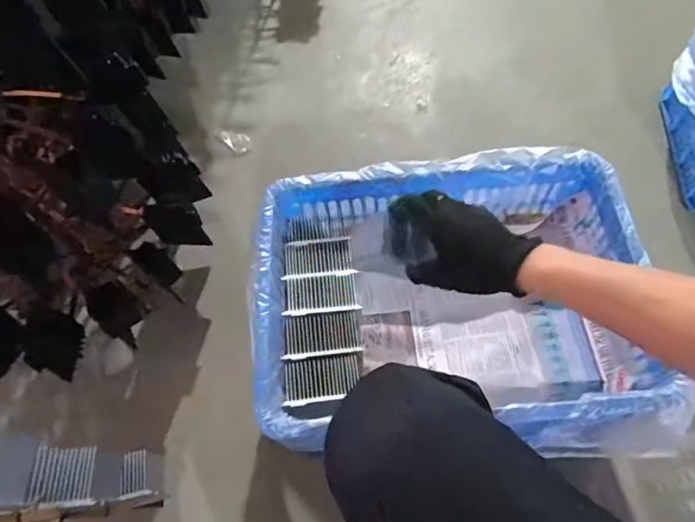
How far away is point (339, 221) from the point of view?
734 mm

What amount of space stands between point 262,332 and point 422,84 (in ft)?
2.633

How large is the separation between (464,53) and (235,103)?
632 millimetres

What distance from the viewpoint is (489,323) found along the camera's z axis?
2.288 feet

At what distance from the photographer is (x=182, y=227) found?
2.666ft

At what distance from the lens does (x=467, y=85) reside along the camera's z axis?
3.774 ft

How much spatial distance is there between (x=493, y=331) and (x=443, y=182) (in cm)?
22.4

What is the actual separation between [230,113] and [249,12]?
377 mm

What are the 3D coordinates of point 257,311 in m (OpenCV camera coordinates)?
(-0.111, 0.063, 0.604)

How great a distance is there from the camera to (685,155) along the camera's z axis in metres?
0.956

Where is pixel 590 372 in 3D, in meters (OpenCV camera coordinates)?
(0.336, 0.153, 0.659)

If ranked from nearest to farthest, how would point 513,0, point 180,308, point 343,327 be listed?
point 343,327, point 180,308, point 513,0

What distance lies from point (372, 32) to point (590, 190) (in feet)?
2.522

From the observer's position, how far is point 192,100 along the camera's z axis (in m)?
1.177

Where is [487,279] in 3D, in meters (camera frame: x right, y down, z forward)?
(0.131, 0.017, 0.448)

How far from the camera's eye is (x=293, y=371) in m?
0.624

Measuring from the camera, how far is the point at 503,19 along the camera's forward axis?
50.69 inches

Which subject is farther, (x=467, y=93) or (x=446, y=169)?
(x=467, y=93)

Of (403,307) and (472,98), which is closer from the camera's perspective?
(403,307)

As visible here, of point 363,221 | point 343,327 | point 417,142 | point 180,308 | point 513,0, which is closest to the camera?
point 343,327

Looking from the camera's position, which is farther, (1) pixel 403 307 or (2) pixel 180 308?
(2) pixel 180 308

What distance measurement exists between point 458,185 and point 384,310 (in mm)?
214

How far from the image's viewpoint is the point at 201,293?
90.6 centimetres
